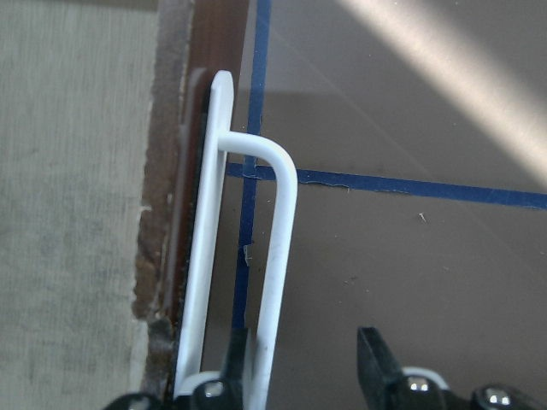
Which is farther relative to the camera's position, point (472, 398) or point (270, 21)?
point (270, 21)

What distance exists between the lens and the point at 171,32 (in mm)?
108

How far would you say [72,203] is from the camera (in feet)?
0.603

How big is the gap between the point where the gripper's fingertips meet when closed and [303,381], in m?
0.147

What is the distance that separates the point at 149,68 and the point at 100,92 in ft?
0.082

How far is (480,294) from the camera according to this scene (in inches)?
10.32

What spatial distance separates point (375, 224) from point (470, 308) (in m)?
0.084

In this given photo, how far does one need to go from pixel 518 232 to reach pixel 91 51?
10.43 inches

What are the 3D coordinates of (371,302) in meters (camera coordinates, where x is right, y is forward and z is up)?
(0.067, 0.276, -0.067)

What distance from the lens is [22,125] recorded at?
181mm

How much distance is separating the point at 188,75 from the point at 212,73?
0.070 feet

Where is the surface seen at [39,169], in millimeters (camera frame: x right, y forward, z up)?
(-109, 183, 17)

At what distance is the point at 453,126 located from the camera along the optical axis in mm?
257

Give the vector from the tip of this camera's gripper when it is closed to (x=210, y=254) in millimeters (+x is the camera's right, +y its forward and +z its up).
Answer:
(-35, -17, 41)

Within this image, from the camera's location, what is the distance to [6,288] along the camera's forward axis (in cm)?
19.1

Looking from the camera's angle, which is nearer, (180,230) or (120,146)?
(180,230)

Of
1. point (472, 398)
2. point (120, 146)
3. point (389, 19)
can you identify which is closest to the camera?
point (472, 398)

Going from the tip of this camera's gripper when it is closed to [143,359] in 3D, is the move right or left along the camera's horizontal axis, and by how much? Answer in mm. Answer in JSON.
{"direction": "left", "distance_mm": 56}

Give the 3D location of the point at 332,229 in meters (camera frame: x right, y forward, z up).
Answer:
(0.040, 0.277, -0.016)

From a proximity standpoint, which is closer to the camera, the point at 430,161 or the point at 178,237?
the point at 178,237

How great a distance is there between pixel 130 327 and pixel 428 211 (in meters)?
0.195

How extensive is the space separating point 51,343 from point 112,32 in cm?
14.9

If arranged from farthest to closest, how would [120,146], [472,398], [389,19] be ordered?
[389,19] > [120,146] > [472,398]

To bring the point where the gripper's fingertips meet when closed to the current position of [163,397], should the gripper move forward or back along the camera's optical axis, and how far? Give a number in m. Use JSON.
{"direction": "back", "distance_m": 0.027}

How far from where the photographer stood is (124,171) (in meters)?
0.180

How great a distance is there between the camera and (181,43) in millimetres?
108

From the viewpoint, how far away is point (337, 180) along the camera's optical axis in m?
0.274
